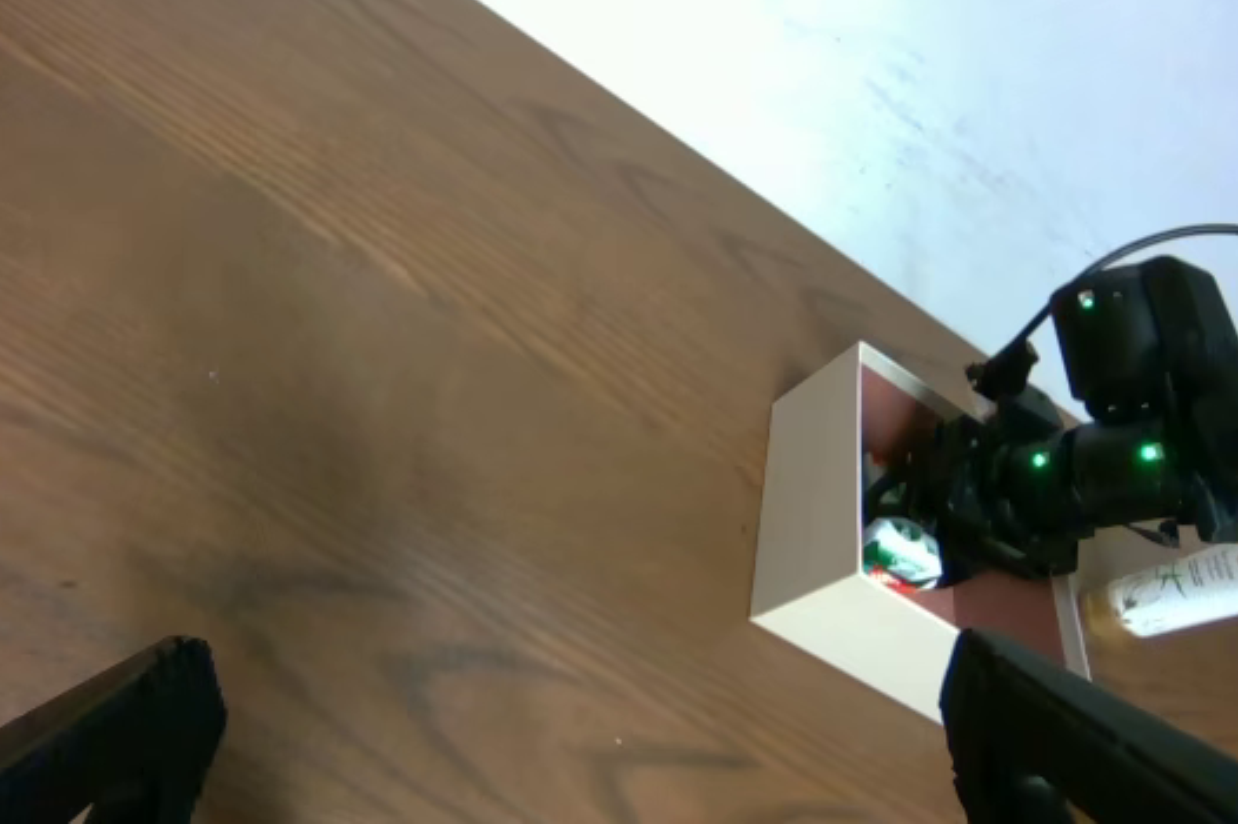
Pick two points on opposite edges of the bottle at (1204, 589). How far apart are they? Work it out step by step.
Real size ~ 5.0 cm
Endpoints: (1193, 555), (1214, 620)
Size in pixels = sqrt((1214 - 1193)**2 + (620 - 555)**2) = 68 px
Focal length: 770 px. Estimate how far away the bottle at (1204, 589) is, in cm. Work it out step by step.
Depth = focal length * real size / size in pixels = 770 * 5.0 / 68 = 56.6 cm
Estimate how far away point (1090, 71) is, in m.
0.603
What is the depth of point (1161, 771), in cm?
6.2
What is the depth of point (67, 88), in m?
0.427
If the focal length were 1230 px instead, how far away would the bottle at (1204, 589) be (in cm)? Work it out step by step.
Depth = focal length * real size / size in pixels = 1230 * 5.0 / 68 = 90.4 cm
